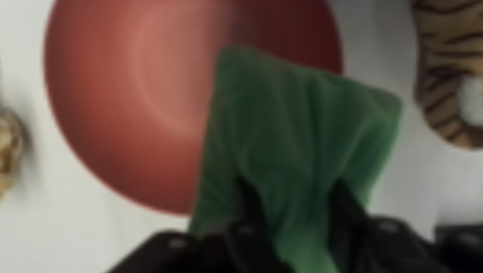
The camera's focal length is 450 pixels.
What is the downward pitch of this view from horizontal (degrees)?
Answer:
75 deg
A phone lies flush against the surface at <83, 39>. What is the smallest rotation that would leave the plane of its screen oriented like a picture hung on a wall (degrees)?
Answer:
30 deg
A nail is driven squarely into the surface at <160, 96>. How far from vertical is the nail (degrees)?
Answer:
6 deg
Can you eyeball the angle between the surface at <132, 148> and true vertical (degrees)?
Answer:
31 deg
